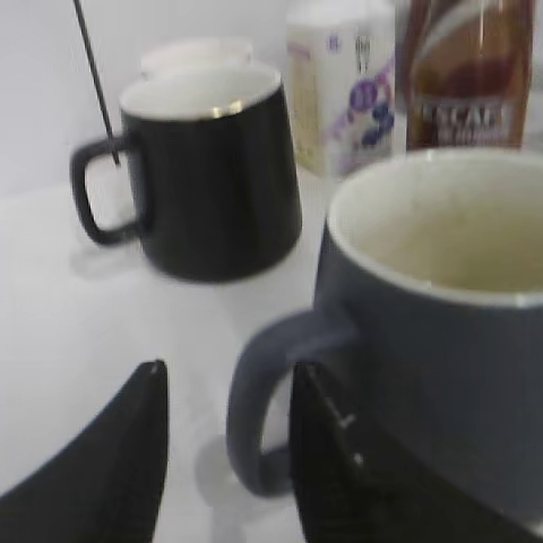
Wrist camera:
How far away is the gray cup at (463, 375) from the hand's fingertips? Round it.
6 cm
